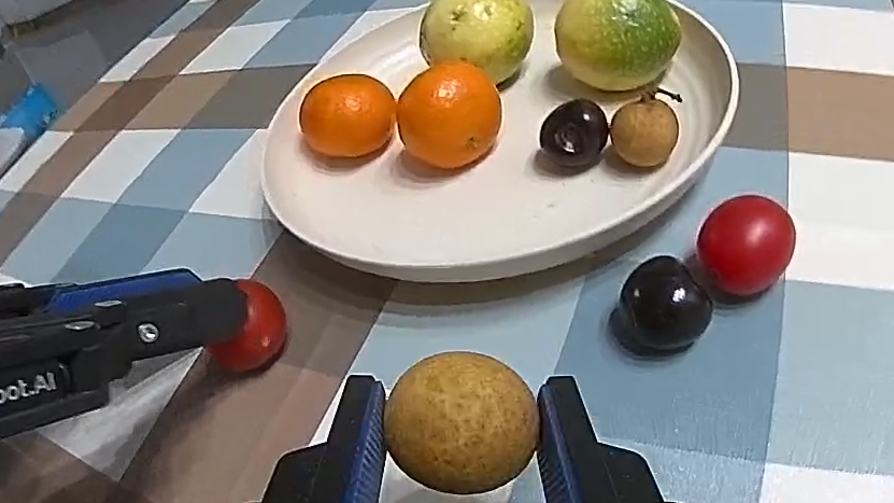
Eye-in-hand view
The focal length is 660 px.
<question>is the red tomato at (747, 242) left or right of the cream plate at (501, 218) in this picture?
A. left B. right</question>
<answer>B</answer>
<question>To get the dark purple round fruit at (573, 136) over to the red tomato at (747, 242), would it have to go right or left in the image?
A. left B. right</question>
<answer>B</answer>
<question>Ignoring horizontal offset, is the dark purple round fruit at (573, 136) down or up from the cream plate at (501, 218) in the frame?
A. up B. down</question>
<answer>A</answer>
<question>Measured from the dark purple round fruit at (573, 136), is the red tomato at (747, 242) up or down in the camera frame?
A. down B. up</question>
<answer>A</answer>
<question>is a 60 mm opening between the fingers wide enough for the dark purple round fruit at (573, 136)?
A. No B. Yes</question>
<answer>B</answer>
